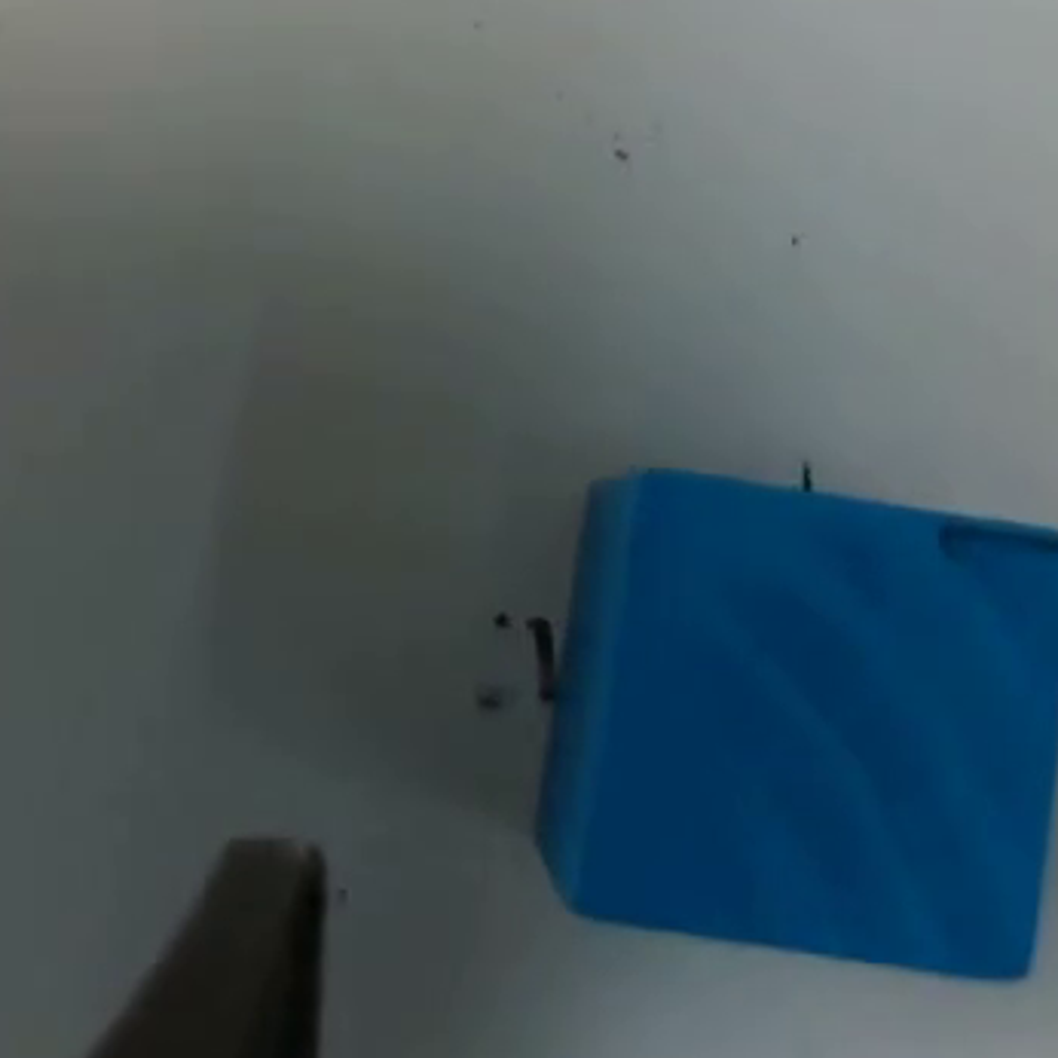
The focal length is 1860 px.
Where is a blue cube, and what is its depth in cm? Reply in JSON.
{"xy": [805, 738], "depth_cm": 19.9}
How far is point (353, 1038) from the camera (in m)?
0.241
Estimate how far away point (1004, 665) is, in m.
0.199
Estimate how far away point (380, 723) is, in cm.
24.5
